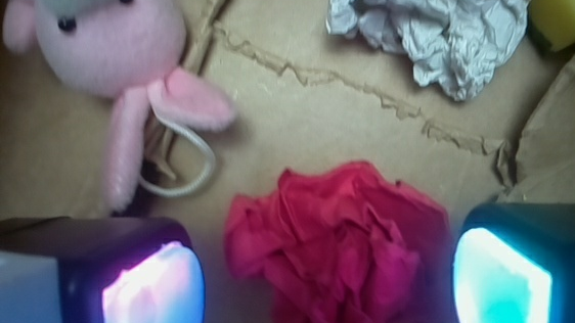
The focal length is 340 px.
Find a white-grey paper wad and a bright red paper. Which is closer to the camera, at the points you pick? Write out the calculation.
White-grey paper wad: pixel (444, 2), depth ~ 9.5 cm
Bright red paper: pixel (351, 247), depth ~ 7.4 cm
Depths: 7.4 < 9.5
Answer: bright red paper
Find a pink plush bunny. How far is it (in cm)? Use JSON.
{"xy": [105, 24], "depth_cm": 7.9}
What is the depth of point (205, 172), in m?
0.097
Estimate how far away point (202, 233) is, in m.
0.105
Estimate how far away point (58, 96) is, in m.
0.106
